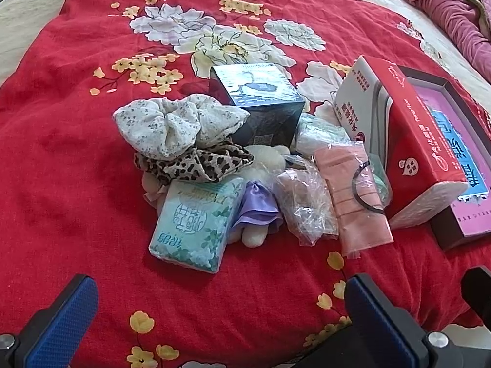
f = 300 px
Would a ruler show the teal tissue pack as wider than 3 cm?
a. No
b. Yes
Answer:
b.
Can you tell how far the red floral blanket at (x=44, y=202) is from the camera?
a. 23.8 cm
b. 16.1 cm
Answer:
a.
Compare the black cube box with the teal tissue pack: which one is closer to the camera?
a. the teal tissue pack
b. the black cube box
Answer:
a.
